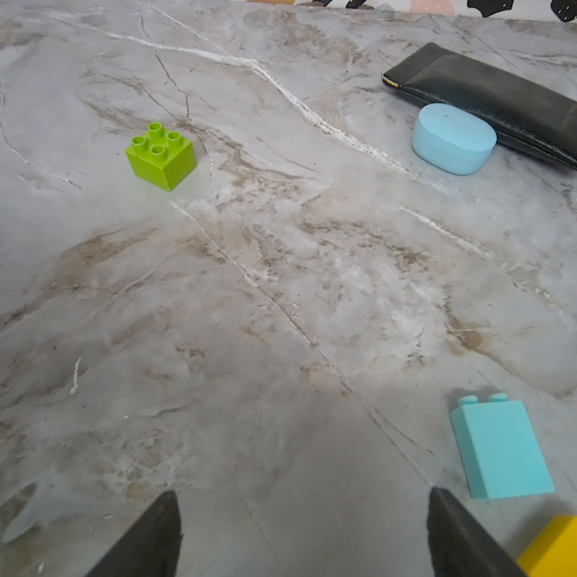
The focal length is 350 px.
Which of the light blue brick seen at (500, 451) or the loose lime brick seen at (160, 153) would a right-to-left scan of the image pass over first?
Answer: the light blue brick
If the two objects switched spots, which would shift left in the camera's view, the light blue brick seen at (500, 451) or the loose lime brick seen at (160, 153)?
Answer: the light blue brick
